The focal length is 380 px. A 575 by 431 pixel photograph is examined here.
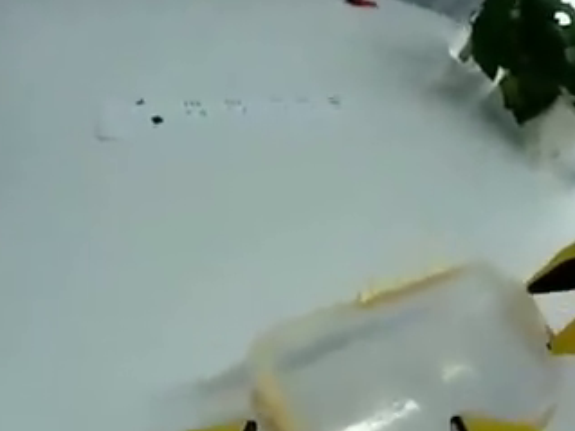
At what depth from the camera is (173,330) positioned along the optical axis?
0.716 ft

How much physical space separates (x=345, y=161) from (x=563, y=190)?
16.21 inches

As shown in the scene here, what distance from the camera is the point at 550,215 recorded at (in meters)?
0.44

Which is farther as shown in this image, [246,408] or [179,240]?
[179,240]

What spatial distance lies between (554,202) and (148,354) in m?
0.55

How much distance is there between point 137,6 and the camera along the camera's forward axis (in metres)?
0.50

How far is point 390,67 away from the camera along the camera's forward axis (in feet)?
1.87

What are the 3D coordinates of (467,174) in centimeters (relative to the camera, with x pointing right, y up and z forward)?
(21.8, 5.4, 42.9)

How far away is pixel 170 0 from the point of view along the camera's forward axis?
538mm

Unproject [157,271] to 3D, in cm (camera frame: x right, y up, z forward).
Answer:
(-8.7, -3.5, 24.1)

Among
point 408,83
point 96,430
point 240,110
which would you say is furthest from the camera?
point 408,83

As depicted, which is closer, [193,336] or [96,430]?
[96,430]

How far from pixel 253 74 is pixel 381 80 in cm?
19.9

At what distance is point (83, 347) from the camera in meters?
0.19

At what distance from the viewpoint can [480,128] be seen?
532 mm

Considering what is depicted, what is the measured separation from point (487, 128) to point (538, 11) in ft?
0.70

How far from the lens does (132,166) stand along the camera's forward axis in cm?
29.3

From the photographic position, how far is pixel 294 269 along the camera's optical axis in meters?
0.27

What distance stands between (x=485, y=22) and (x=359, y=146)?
0.34 meters

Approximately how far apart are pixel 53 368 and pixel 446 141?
48.3 cm

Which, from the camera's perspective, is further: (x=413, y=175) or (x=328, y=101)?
(x=328, y=101)

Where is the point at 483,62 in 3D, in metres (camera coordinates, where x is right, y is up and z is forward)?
(0.328, 0.275, 0.563)

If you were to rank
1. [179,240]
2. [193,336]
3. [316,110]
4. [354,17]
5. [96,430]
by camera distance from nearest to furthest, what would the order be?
[96,430] → [193,336] → [179,240] → [316,110] → [354,17]
